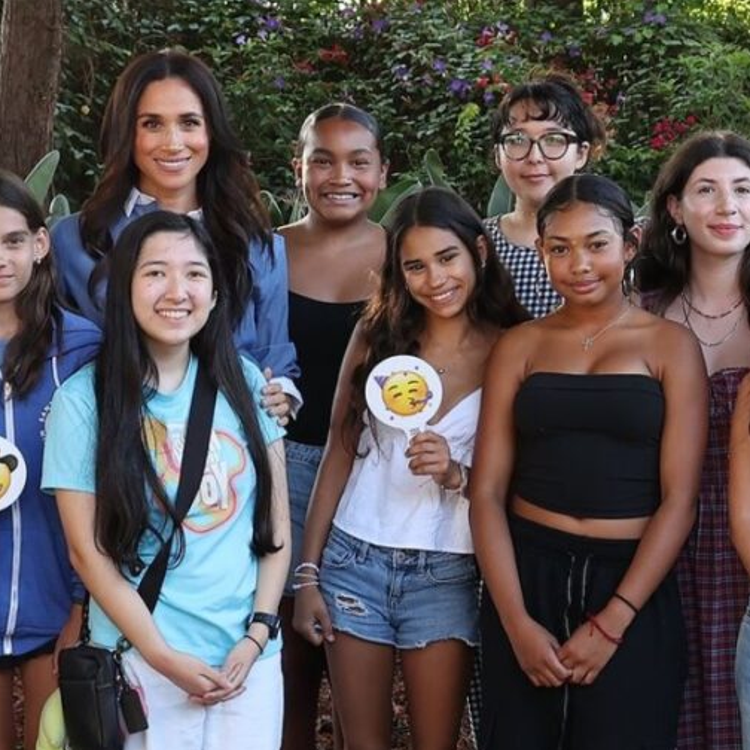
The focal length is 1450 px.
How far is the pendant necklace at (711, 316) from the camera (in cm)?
349.0
